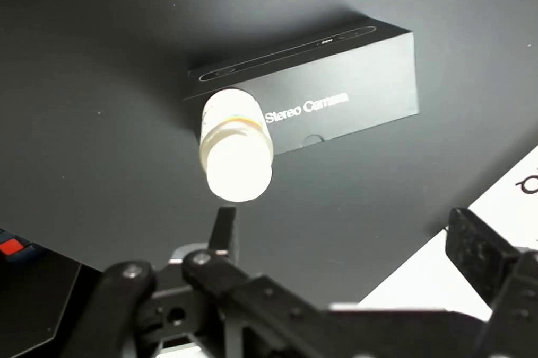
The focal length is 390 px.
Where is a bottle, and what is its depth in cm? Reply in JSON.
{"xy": [235, 143], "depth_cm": 24.8}
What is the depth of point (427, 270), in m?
0.585
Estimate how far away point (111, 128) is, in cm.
43.0
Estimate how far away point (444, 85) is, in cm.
46.5
